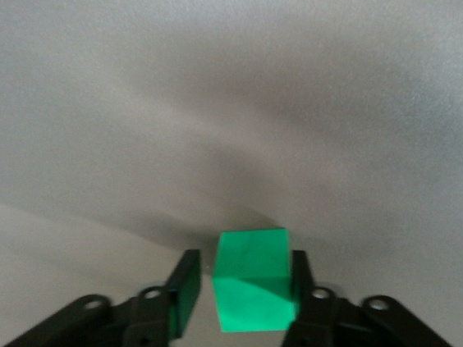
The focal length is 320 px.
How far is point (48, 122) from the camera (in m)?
0.140
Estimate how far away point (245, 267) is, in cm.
13.1
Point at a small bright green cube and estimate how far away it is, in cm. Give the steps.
Location: (254, 281)
Endpoints: (251, 231), (258, 330)
Span in the image = √((258 − 251)² + (330 − 231)²) = 99 px
True span ≈ 4.3 cm
Distance = focal length × true span / span in the image = 320 × 4.3 / 99 = 13.9 cm
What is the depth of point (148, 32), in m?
0.124
